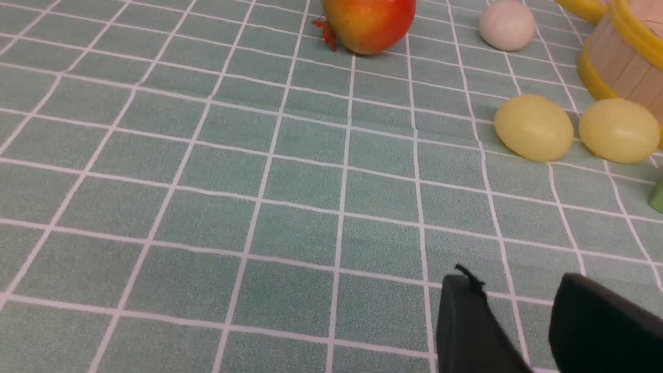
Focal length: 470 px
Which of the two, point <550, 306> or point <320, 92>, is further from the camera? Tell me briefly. Point <320, 92>, I'd say.
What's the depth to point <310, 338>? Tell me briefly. Maybe 21.2 cm.
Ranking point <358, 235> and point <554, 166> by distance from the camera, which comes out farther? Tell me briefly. It would be point <554, 166>.
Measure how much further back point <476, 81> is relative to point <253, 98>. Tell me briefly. Close to 7.2 cm.
